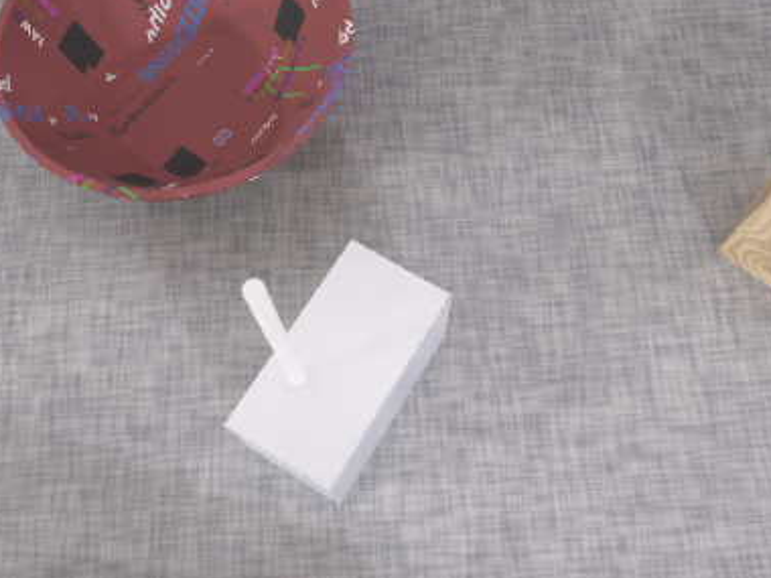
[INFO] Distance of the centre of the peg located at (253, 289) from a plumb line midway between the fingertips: 5.8 centimeters
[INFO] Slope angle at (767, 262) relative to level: 90 degrees
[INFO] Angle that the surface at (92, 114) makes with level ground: 47 degrees
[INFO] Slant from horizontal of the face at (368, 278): 0 degrees
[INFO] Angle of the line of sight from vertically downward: 22 degrees
